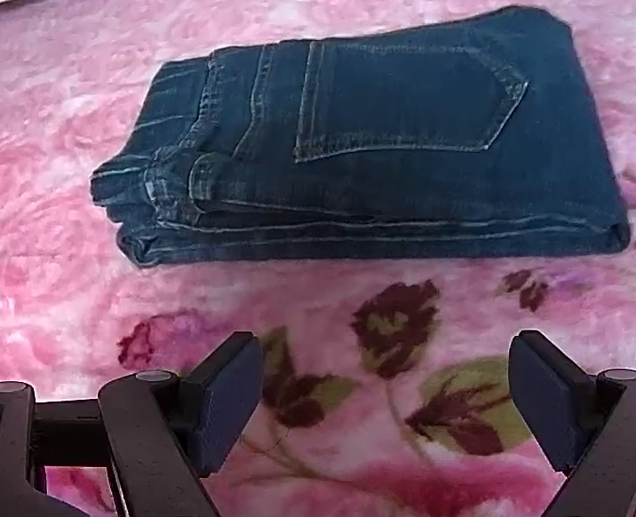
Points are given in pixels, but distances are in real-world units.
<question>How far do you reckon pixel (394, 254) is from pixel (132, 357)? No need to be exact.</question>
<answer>15 centimetres</answer>
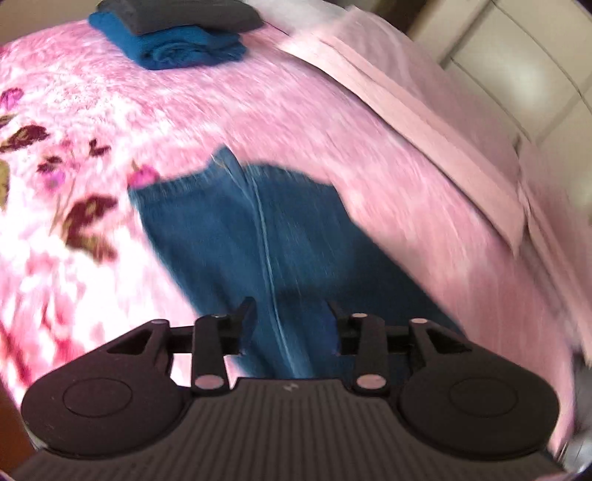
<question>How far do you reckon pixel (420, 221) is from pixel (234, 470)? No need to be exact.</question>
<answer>38 centimetres</answer>
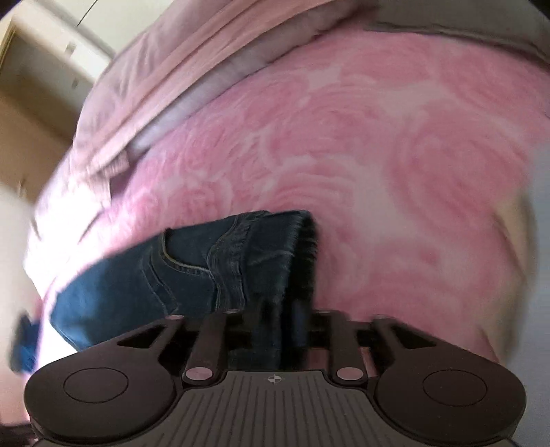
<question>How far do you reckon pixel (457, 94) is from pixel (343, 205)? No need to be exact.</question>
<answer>15 centimetres</answer>
